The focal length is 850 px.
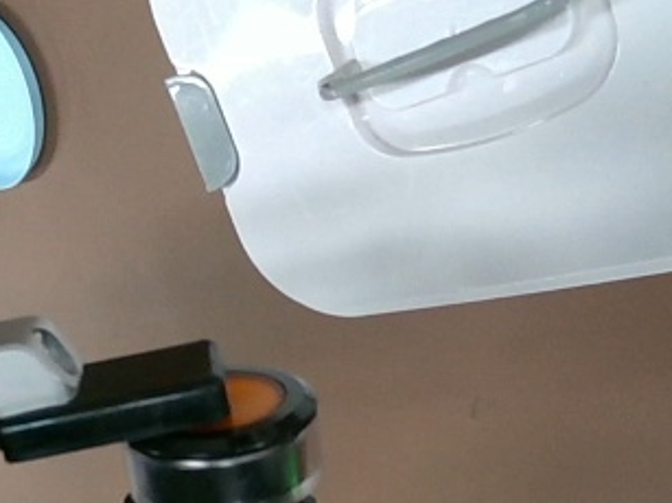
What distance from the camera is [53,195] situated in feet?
2.673

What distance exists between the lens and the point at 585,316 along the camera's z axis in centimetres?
53.9

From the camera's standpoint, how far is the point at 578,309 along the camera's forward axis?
541mm

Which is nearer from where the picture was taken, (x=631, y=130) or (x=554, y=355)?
(x=631, y=130)

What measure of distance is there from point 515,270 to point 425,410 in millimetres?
263

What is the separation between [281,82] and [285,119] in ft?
0.062

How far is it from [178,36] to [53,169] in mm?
398

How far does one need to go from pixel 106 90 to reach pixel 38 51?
0.092m

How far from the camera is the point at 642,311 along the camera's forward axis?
0.518 meters

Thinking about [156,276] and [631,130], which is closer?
[631,130]

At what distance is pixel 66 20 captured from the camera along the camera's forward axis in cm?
71.9

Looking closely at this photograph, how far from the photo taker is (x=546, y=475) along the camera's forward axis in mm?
597

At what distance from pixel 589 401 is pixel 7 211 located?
617 mm

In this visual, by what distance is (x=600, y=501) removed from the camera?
1.904ft

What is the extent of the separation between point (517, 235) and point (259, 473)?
21.7cm

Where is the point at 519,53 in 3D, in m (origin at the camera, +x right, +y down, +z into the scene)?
(0.074, -0.080, 0.359)

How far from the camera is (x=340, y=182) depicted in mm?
432

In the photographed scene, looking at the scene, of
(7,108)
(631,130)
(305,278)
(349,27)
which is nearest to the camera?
(631,130)

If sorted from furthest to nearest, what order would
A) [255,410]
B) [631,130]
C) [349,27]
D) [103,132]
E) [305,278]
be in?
[103,132] → [305,278] → [349,27] → [631,130] → [255,410]

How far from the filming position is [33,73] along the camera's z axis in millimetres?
764

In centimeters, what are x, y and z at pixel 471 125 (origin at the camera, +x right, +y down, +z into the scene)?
(5.9, -5.5, 38.3)

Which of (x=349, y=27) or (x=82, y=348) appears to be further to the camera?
(x=82, y=348)

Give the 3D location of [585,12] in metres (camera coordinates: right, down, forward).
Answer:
(0.095, -0.091, 0.339)
